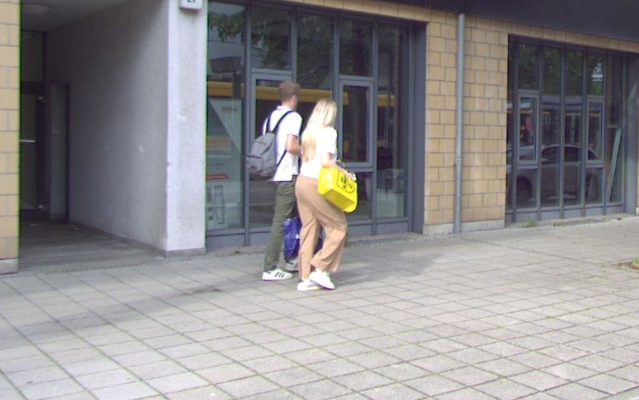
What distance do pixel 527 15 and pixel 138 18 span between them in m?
5.78

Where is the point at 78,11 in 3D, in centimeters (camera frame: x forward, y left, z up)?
(1109, 330, 253)

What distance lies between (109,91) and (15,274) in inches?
130

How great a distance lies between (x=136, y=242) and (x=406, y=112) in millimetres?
4072

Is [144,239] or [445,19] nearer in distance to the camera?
[144,239]

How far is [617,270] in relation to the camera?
8.04 meters

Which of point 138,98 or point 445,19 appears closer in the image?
point 138,98

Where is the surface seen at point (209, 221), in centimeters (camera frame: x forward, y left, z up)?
(1077, 146, -27)

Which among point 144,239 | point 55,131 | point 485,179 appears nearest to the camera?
point 144,239

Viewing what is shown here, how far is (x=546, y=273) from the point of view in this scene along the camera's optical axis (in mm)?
7924

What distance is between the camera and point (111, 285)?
748 centimetres

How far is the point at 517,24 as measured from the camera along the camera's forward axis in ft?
38.1

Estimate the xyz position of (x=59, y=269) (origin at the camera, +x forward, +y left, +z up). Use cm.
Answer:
(829, 259, -66)

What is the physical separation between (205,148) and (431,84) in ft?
11.5

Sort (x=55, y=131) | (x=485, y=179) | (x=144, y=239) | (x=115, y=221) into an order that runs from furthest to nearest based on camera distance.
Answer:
(x=55, y=131) > (x=485, y=179) > (x=115, y=221) > (x=144, y=239)

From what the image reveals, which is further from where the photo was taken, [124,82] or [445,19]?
[445,19]

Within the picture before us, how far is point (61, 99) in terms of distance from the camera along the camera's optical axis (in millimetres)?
13104

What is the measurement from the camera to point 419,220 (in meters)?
11.2

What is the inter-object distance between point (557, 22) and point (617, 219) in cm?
351

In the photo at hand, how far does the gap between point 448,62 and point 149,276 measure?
5.33m

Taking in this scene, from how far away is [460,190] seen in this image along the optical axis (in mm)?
11020

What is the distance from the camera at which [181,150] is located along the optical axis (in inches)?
354

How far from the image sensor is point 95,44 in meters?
11.0
